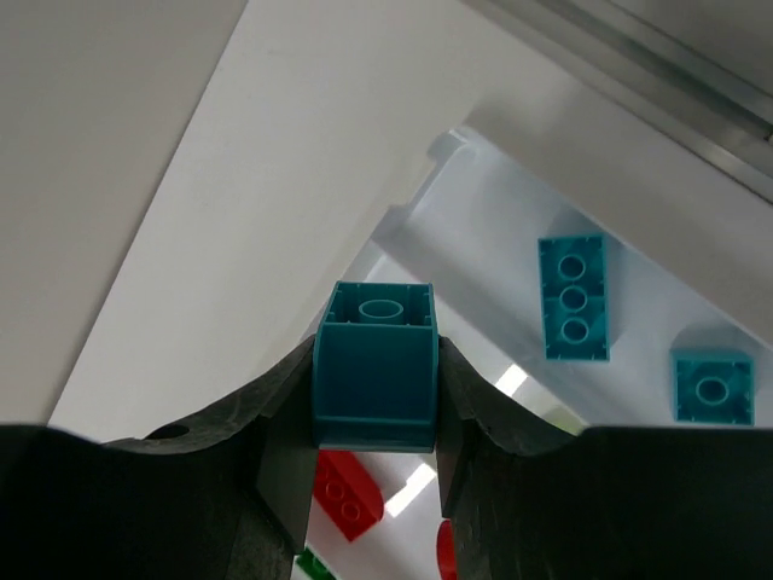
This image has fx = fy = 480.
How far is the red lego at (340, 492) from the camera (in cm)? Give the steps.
True size: about 3.6 cm
Endpoints: (322, 507), (367, 473)
Size in pixels = sqrt((367 - 322)^2 + (507 - 473)^2) = 56 px
Distance = focal length * true size / size in pixels = 480 * 3.6 / 56 = 30.9 cm
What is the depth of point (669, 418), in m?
0.239
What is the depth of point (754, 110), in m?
0.222
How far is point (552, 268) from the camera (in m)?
0.241
